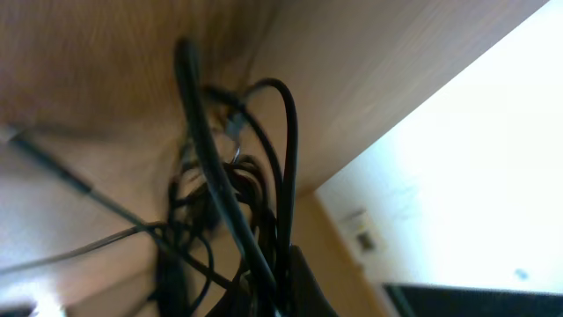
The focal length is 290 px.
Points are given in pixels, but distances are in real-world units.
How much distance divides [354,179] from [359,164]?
0.07 meters

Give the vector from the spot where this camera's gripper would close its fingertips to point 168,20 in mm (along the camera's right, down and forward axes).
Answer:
(-44, -88, 16)

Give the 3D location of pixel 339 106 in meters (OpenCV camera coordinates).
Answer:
(0.061, -0.057, 0.305)

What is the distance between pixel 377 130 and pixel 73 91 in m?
0.53

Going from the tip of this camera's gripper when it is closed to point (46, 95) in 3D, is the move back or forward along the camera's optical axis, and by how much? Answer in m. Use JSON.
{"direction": "forward", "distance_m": 0.019}

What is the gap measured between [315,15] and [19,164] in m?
0.17

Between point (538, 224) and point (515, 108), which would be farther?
point (538, 224)

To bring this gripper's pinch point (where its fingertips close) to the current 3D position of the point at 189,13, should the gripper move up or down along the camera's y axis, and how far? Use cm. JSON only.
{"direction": "up", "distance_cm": 9.2}

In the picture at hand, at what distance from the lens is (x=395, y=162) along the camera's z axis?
0.66 meters

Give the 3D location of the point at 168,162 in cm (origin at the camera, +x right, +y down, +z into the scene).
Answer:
(-9.0, 0.3, 22.6)

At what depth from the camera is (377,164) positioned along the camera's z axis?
2.368 ft

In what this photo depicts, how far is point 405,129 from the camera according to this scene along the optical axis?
597mm

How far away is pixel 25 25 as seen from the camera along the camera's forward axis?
88mm

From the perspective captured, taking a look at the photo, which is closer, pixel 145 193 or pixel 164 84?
pixel 164 84

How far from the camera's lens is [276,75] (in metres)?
0.19

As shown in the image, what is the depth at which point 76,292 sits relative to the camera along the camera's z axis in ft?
1.87

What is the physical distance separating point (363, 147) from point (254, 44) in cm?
57.6

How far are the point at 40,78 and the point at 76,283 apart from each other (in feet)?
1.67

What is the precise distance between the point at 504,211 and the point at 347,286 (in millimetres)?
651

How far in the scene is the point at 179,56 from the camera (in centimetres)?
12.7

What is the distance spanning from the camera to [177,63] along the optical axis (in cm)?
12.8

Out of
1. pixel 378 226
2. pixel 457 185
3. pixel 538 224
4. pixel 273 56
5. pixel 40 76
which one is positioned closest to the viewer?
pixel 40 76

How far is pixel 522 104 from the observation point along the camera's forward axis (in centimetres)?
39.4

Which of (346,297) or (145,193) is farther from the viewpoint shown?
(346,297)

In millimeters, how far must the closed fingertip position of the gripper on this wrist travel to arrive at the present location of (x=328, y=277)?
997

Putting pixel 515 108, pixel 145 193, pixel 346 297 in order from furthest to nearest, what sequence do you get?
pixel 346 297 > pixel 515 108 > pixel 145 193

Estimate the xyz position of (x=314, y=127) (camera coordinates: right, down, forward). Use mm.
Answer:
(37, -37, 331)
